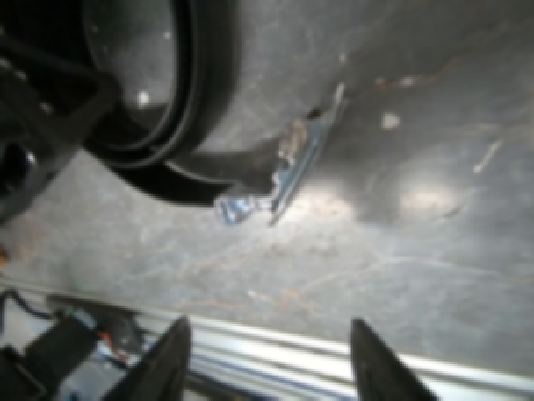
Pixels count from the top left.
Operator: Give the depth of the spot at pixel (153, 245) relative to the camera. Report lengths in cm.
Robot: 22.1
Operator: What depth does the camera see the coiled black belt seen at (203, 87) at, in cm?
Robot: 11.6
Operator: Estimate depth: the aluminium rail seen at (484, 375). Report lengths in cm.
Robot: 14.1
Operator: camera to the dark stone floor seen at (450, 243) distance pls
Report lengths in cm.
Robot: 12.0
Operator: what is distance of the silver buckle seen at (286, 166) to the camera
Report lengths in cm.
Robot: 12.6
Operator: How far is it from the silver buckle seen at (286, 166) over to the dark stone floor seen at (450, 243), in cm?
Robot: 9.9
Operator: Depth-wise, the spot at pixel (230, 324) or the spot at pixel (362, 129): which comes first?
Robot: spot at pixel (362, 129)
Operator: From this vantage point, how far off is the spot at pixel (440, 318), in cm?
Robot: 13.8
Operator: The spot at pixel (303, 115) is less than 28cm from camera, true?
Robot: Yes
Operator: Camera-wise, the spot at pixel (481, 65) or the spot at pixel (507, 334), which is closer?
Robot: spot at pixel (481, 65)
